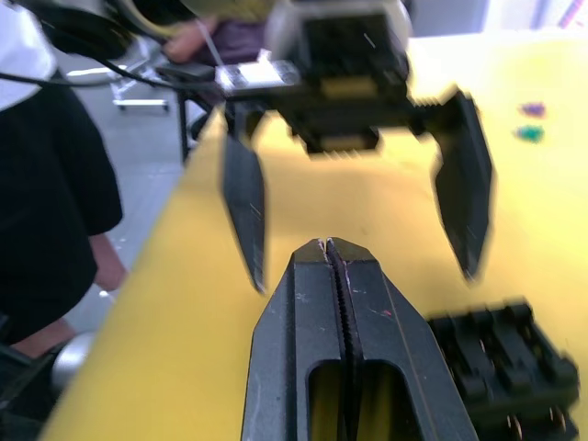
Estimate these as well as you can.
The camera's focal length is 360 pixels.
The spot at (288, 105) is how far from the camera? In cm, please. Say it as you would aloud. -> Fourteen centimetres.
The spot at (250, 231) is how far from the camera? In cm, please. Say it as you would aloud. -> Thirteen centimetres.
The spot at (227, 144) is how far from the camera? In cm, please. Say it as you would aloud. -> Fourteen centimetres.
